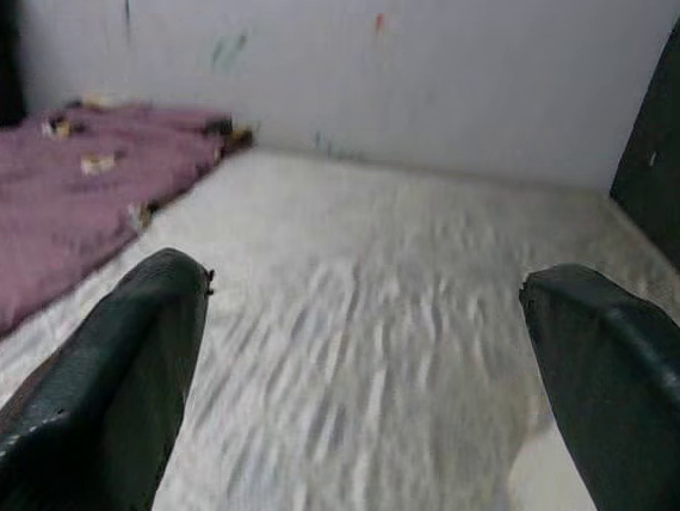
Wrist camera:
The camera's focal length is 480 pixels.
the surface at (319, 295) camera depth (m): 0.818
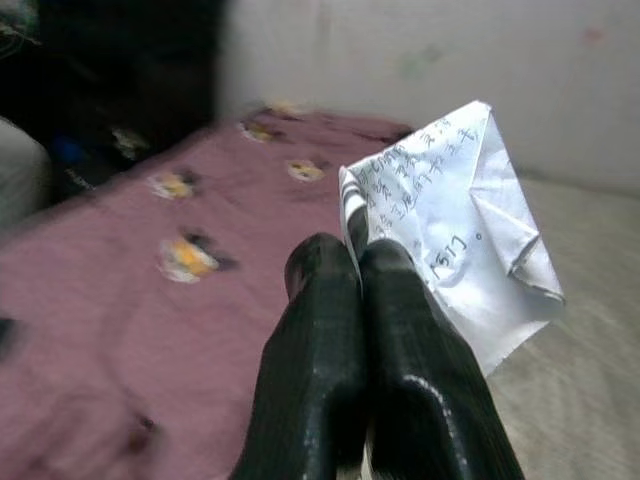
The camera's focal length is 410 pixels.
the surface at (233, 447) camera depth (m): 0.424
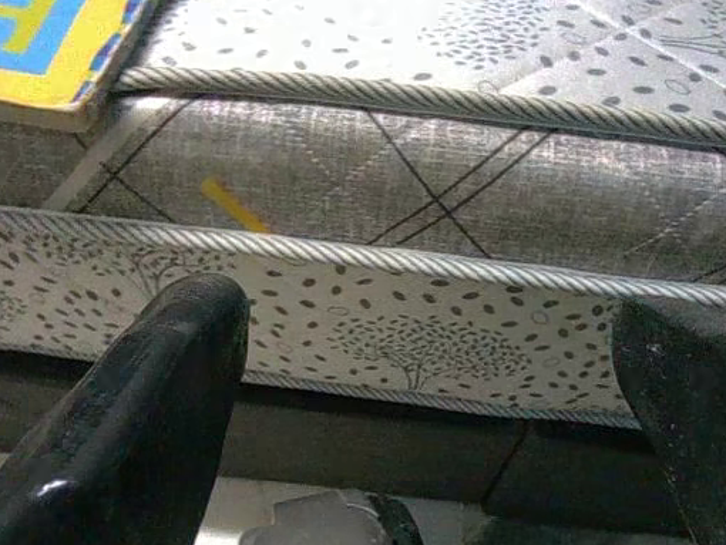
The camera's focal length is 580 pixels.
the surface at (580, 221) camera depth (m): 0.235
